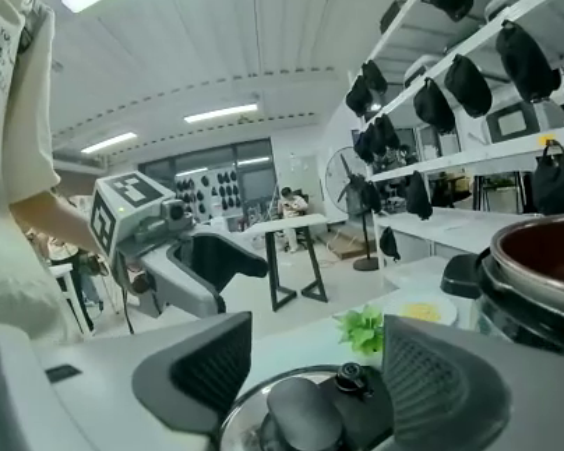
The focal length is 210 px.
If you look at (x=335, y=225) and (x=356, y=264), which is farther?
(x=335, y=225)

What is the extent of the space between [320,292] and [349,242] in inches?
63.38

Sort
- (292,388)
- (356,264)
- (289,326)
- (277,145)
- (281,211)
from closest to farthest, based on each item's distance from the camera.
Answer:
(292,388), (289,326), (356,264), (281,211), (277,145)

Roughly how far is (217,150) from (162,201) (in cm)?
509.4

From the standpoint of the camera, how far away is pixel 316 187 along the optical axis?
4.431 meters

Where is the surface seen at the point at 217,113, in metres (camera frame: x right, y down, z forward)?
(-1.104, -1.806, 3.201)

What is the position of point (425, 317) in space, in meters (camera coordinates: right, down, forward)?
(0.285, 0.194, 0.353)

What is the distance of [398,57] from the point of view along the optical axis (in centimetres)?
108.3

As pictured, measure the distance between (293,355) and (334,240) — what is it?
10.953 feet

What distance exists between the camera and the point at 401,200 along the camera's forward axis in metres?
4.758

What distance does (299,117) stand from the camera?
4.598m

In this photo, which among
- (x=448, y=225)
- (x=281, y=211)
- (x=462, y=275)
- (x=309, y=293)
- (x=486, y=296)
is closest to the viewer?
(x=486, y=296)

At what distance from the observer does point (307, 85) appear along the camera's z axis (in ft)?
9.979

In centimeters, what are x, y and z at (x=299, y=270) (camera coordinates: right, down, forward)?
(22.5, 59.9, 279.1)

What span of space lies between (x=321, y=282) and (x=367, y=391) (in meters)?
1.656

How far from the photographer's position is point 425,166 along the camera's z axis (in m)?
0.920

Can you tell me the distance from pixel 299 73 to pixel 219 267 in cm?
349.9

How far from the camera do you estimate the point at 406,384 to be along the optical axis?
61 millimetres

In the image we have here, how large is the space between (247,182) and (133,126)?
2.634 meters

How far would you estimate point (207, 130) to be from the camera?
4.642 m

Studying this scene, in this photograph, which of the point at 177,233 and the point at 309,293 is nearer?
the point at 177,233

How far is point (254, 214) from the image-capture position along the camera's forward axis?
16.001 feet
